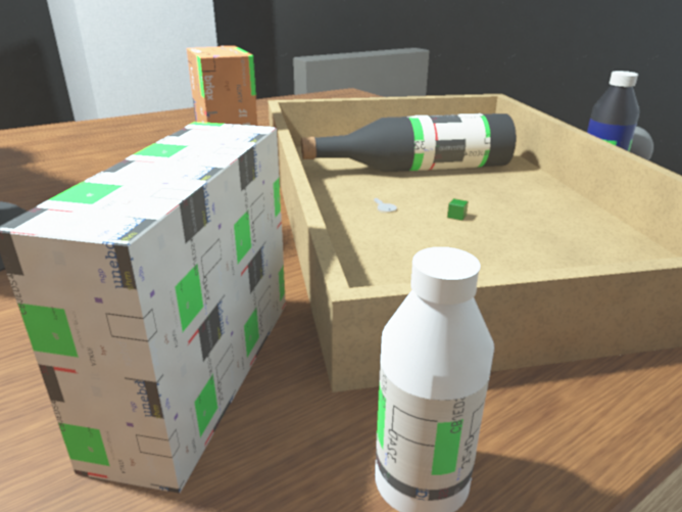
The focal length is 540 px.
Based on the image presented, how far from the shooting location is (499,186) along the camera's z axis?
2.393 feet

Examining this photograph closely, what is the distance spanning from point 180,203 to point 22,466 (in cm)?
19.0

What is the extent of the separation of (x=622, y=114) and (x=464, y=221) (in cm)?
26.4

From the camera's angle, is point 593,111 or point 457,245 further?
point 593,111

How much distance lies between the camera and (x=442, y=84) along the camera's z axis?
109.92 inches

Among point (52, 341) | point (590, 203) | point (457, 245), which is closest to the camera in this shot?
point (52, 341)

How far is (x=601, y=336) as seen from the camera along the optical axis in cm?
39.7

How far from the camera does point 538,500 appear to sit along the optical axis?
0.295m

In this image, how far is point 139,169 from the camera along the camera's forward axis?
313 millimetres

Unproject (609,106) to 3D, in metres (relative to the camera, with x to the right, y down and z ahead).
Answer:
(0.347, -0.193, 0.690)

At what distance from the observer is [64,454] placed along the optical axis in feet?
1.067

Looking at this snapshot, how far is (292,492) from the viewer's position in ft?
0.986

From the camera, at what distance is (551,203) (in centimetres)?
67.5

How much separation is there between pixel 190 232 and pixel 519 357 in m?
0.252

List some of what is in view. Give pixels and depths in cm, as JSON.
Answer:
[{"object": "cube", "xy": [457, 210], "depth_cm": 62.2}, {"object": "bottle", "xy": [433, 387], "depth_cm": 24.3}, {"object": "box", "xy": [152, 297], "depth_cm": 25.1}]

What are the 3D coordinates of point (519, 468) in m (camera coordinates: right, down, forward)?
(0.106, 0.126, 0.314)

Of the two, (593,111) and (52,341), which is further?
(593,111)

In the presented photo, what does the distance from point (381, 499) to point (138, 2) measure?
202.1 cm
